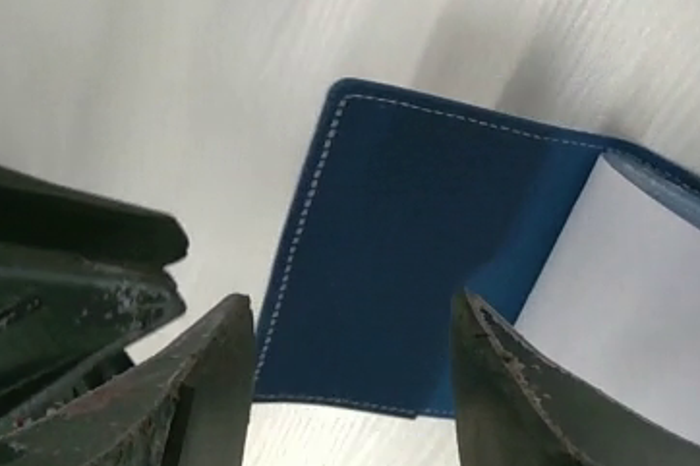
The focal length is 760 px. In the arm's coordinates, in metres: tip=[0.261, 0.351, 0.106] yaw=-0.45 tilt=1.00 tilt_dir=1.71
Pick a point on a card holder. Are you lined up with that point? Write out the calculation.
Card holder: pixel (430, 200)
Where the gripper would land if it went straight down: (535, 262)
Error right in the image ≈ -0.015 m
Error up in the image ≈ 0.017 m
Image right, in the arm's axes = (cos(yaw), sin(yaw)) = (cos(-0.45), sin(-0.45)) = (0.900, -0.435)
Image up, in the arm's axes = (-sin(yaw), cos(yaw)) = (0.435, 0.900)
Move = error right × image right + error up × image up = -0.015 × (0.900, -0.435) + 0.017 × (0.435, 0.900) = (-0.006, 0.022) m
Target = tip + move = (0.261, 0.351) + (-0.006, 0.022) = (0.255, 0.373) m
Length of the move = √((-0.006)² + 0.022²) = 0.023 m
Lined up (within 0.02 m)? 0.023 ≥ 0.02, so no
